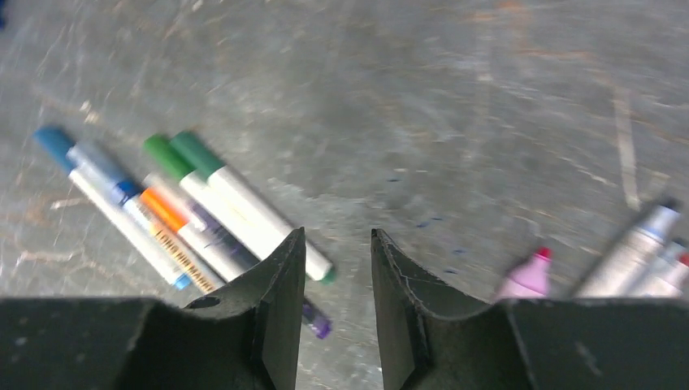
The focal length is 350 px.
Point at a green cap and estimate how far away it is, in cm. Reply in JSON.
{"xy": [185, 141], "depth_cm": 20.2}
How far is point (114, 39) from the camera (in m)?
0.199
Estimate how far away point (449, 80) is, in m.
0.196
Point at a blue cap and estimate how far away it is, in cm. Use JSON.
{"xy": [51, 137], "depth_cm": 20.1}
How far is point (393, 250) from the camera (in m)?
0.115
